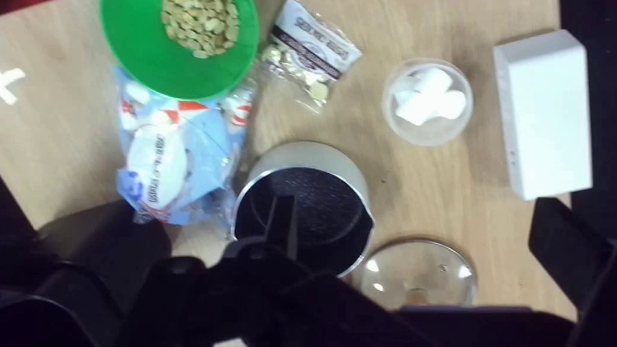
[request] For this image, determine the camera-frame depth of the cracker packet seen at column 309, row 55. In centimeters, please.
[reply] About 50.2 centimeters.
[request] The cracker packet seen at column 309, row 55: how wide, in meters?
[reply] About 0.095 meters.
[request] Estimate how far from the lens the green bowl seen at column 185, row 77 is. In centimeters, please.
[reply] About 49.3 centimeters.
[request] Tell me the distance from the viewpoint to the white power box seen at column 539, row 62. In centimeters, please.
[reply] About 45.7 centimeters.
